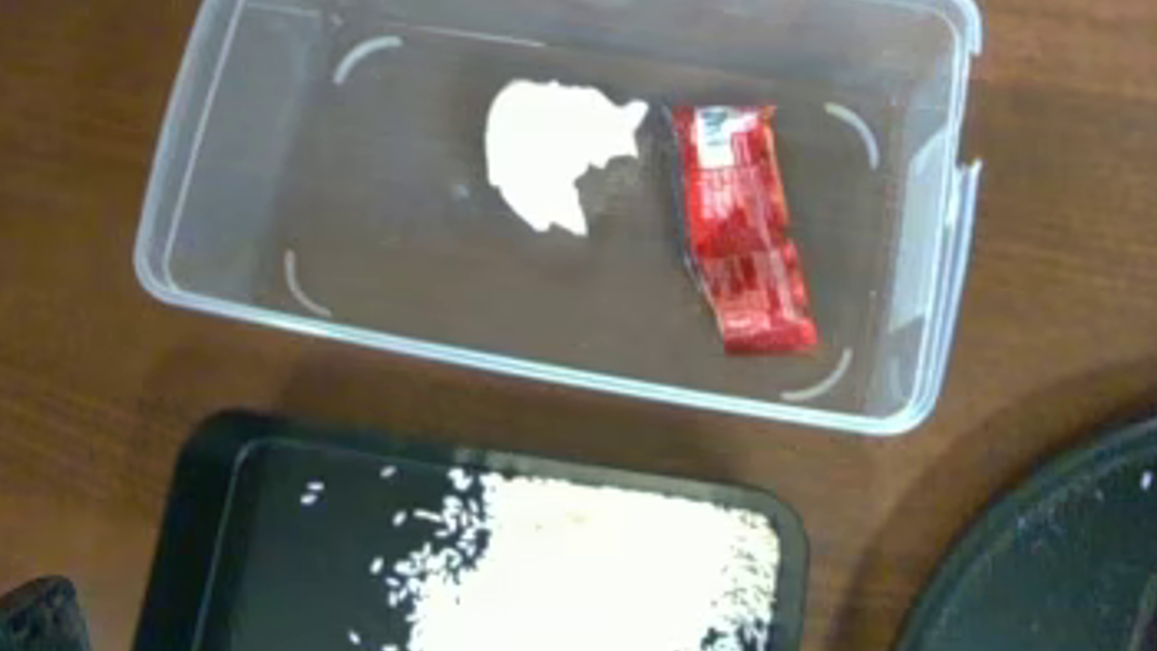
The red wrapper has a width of 1.8 inches.
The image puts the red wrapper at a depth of 19.6 inches.
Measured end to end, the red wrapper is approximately 4.6 inches.
